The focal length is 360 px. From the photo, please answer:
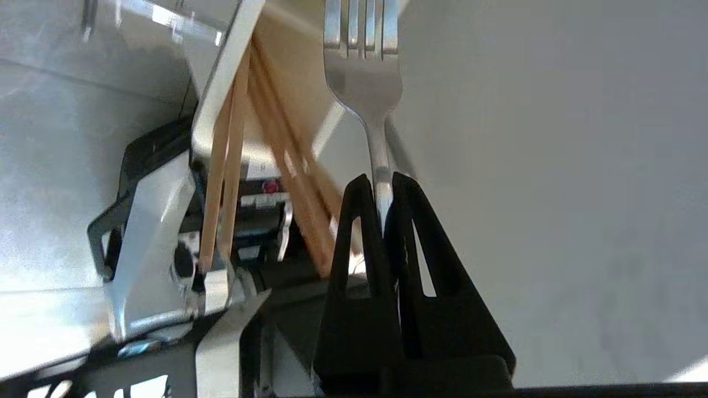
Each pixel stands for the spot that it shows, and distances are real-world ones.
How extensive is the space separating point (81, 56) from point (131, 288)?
0.444 metres

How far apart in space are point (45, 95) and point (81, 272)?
19.53 inches

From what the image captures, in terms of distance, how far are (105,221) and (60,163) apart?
0.770ft

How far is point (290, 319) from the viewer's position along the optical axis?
0.492m

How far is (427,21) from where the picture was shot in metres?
0.219

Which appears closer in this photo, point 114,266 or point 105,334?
point 114,266

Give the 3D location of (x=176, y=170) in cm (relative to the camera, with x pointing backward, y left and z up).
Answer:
(-59.0, 28.6, 5.3)

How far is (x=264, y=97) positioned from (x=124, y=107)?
64.9cm

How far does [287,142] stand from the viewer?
0.726ft

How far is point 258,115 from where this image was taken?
8.66 inches

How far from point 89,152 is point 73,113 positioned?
9.2 centimetres

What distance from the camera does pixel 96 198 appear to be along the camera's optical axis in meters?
0.826

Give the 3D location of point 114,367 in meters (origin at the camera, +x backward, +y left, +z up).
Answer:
(-0.385, 0.254, -0.176)

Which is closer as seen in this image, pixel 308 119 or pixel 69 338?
pixel 308 119

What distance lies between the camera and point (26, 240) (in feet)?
2.715

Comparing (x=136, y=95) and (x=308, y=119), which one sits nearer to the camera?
(x=308, y=119)

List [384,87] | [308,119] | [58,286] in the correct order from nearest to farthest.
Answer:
[384,87], [308,119], [58,286]

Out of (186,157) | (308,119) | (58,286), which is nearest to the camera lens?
(308,119)

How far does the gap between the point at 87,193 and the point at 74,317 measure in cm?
45.6

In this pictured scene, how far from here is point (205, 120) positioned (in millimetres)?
195

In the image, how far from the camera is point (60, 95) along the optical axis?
661mm

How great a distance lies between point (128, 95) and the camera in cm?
70.4

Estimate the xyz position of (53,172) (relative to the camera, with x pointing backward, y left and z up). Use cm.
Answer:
(-75.3, 62.2, 6.2)
